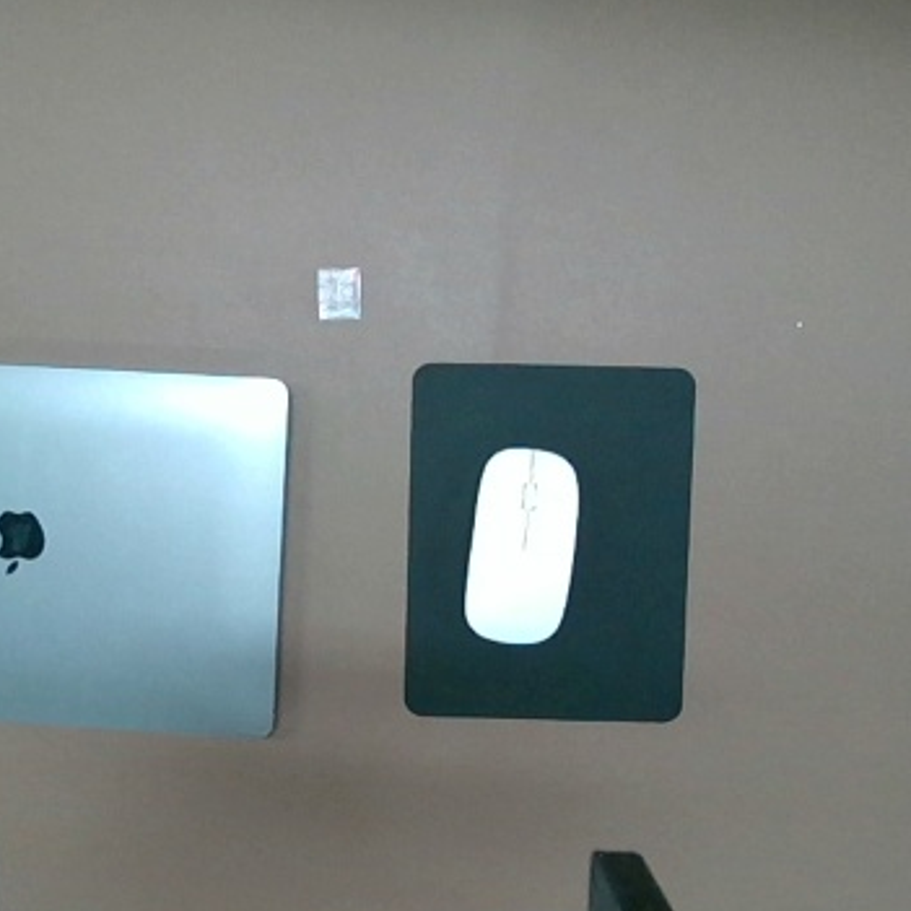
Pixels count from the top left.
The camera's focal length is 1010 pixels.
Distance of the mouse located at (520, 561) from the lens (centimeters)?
58.8 centimeters

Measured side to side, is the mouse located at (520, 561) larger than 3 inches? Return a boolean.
false

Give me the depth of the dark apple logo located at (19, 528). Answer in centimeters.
58.9 centimeters

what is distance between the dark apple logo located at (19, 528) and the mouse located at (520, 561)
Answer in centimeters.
29.4 centimeters

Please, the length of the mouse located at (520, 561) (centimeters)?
11.5 centimeters

